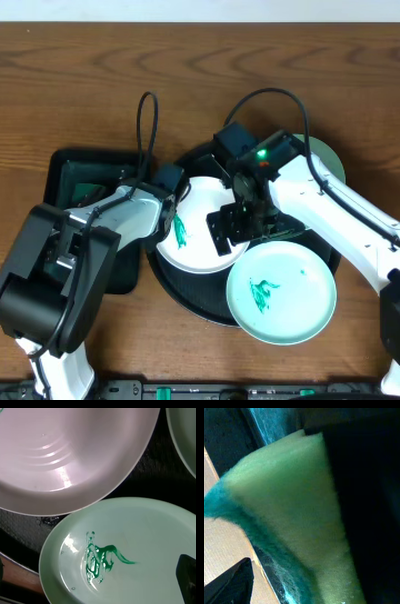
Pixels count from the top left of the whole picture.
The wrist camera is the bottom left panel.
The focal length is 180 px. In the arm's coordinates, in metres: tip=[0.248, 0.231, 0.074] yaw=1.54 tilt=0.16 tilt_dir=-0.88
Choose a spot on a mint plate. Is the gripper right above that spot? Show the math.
Mint plate: pixel (143, 544)
Spot straight below the gripper: (96, 505)
Gap right in the picture: about 0.047 m
Gap up in the picture: about -0.045 m
Picture right, in the arm's axes = (cos(yaw), sin(yaw)) = (cos(1.54), sin(1.54)) = (0.031, 1.000)
Picture up, in the arm's axes = (-sin(yaw), cos(yaw)) = (-1.000, 0.031)
Move = gap right * picture right + gap up * picture up = 0.047 * (0.031, 1.000) + (-0.045) * (-1.000, 0.031) = (0.046, 0.046) m
New position = tip + move = (0.248, 0.231) + (0.046, 0.046) = (0.294, 0.277) m
Length of the move = sqrt(0.046^2 + 0.046^2) = 0.065 m
Lined up (within 0.02 m)? 0.065 >= 0.02, so no
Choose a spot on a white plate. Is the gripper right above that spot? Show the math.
White plate: pixel (40, 457)
Spot straight below the gripper: (96, 505)
Gap right in the picture: about -0.052 m
Gap up in the picture: about 0.035 m
Picture right, in the arm's axes = (cos(yaw), sin(yaw)) = (cos(1.54), sin(1.54)) = (0.031, 1.000)
Picture up, in the arm's axes = (-sin(yaw), cos(yaw)) = (-1.000, 0.031)
Move = gap right * picture right + gap up * picture up = -0.052 * (0.031, 1.000) + 0.035 * (-1.000, 0.031) = (-0.037, -0.051) m
New position = tip + move = (0.248, 0.231) + (-0.037, -0.051) = (0.211, 0.180) m
Length of the move = sqrt((-0.037)^2 + (-0.051)^2) = 0.063 m
Lined up (within 0.02 m)? 0.063 >= 0.02, so no
